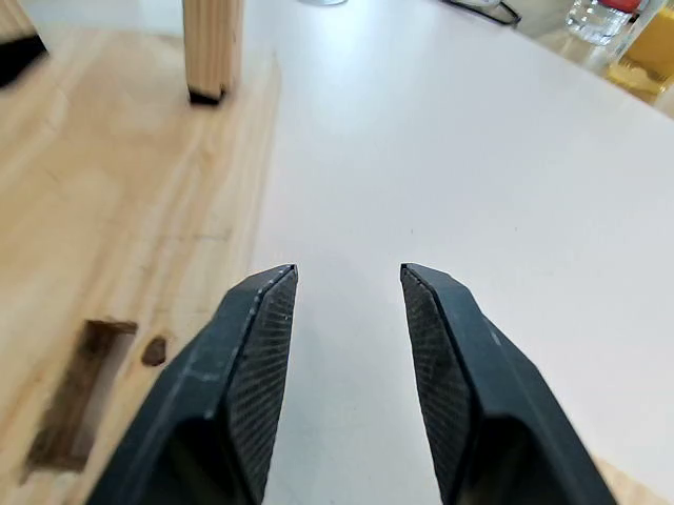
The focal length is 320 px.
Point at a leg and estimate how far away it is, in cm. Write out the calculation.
Position in the image: (212, 20)
Edges: (185, 52), (239, 52)
Size in the image = 239 - 185 = 54 px
Real size ≈ 2.9 cm
Distance = focal length × real size / size in the image = 320 × 2.9 / 54 = 17.2 cm
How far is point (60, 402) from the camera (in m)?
0.096
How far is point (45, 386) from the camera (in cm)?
9.5
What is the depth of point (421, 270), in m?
0.090
